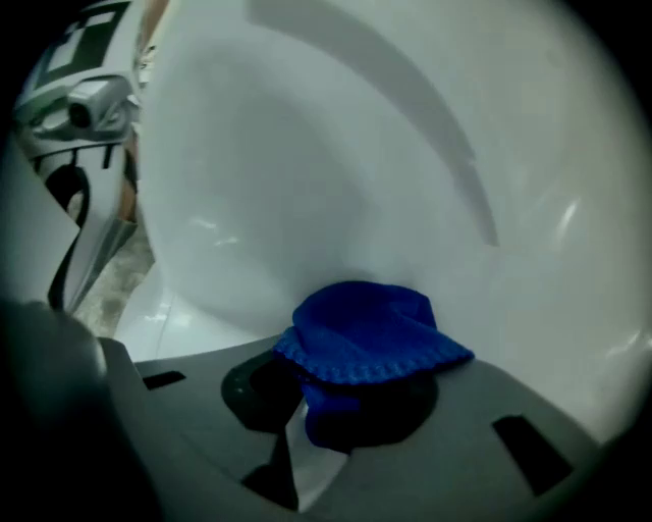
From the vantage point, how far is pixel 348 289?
0.336 ft

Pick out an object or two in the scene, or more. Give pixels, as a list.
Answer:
- bunched blue cloth (368, 342)
